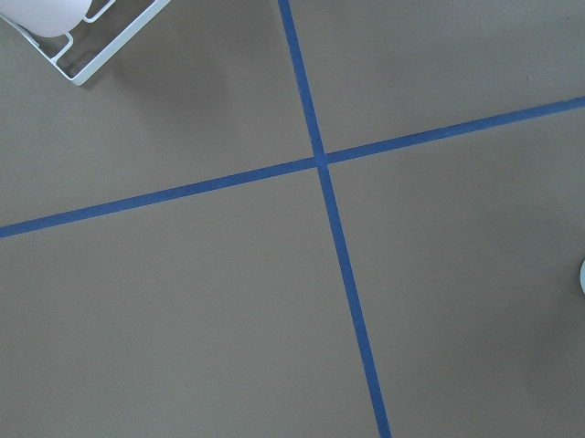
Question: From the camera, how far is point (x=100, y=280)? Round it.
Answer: Approximately 39 cm.

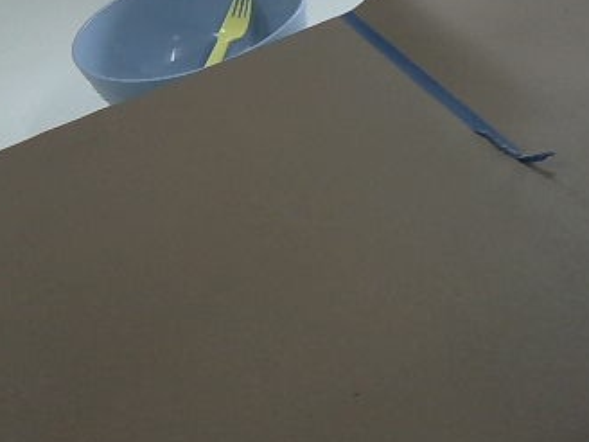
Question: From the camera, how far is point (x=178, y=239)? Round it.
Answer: Approximately 47 cm.

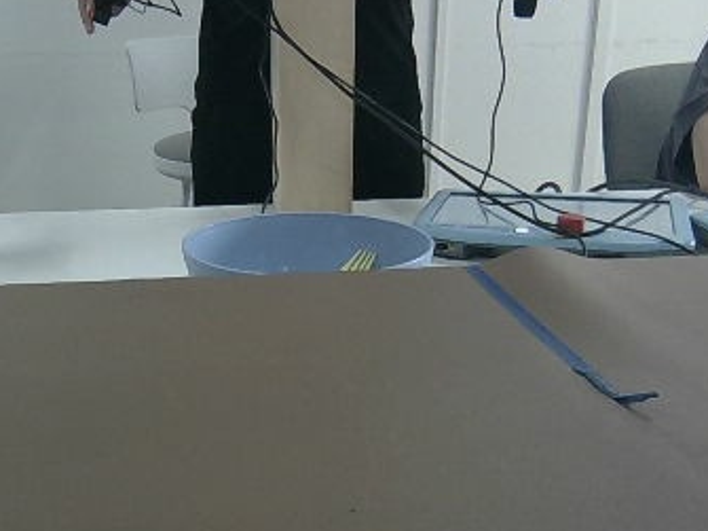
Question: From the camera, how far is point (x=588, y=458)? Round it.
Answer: Approximately 42 cm.

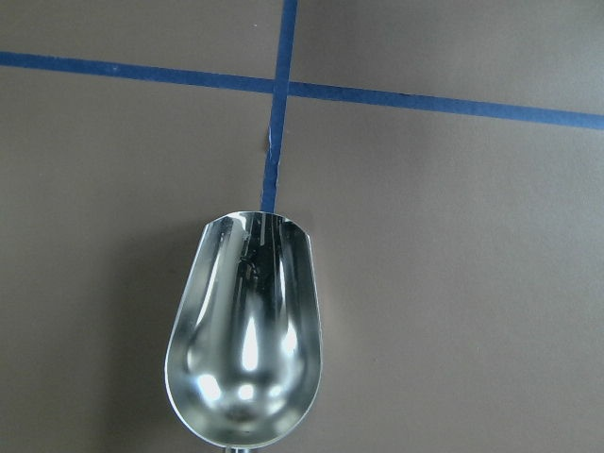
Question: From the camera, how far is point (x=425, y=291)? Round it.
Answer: Approximately 31 cm.

